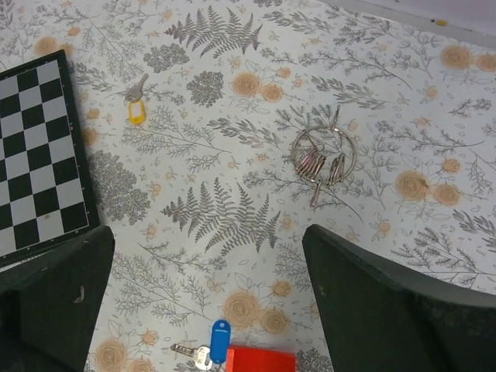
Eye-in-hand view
Scanning sideways across the image, starting from which edge, right or left, would the yellow tag located at [137, 110] turn up later?
[1] right [2] left
=> 1
In an unmirrored copy of the camera image, which side of the blue-capped key located at [219, 345] would the yellow tag located at [137, 110] appear on: right or left?
[1] left [2] right
=> 1
